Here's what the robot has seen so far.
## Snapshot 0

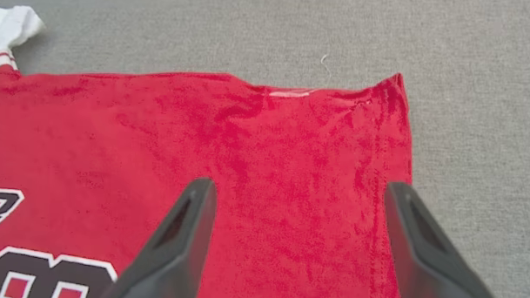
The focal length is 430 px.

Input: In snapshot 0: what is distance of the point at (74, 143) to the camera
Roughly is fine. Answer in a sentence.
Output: It's roughly 276 millimeters from the lens.
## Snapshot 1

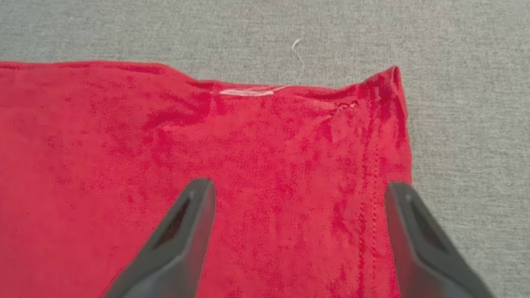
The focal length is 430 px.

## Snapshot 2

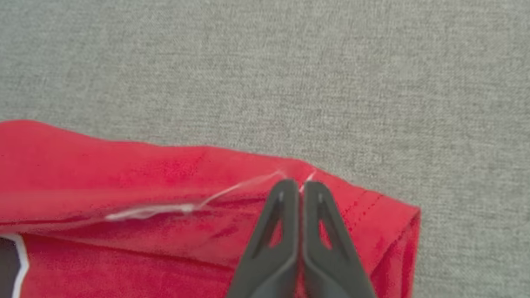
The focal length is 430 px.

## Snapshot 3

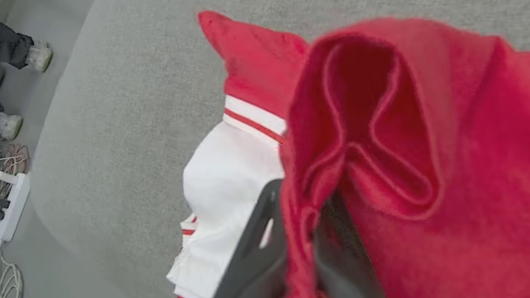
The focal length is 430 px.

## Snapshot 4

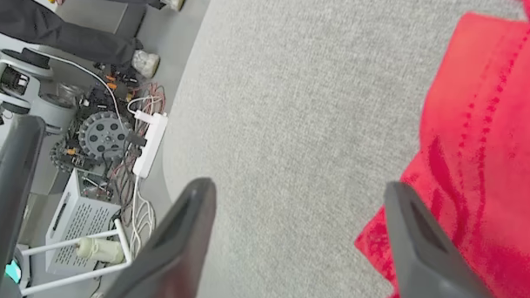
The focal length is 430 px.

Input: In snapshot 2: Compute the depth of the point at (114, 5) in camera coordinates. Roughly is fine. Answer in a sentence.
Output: The depth is 224 millimeters.
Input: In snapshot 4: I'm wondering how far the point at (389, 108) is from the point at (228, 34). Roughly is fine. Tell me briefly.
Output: Straight line: 208 millimeters.
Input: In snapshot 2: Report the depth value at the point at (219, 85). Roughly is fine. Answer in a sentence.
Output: It's 188 millimeters away.
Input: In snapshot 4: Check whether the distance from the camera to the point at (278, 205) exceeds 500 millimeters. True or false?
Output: false
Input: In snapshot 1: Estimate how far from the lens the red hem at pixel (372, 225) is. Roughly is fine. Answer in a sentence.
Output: I'd estimate 166 millimeters.
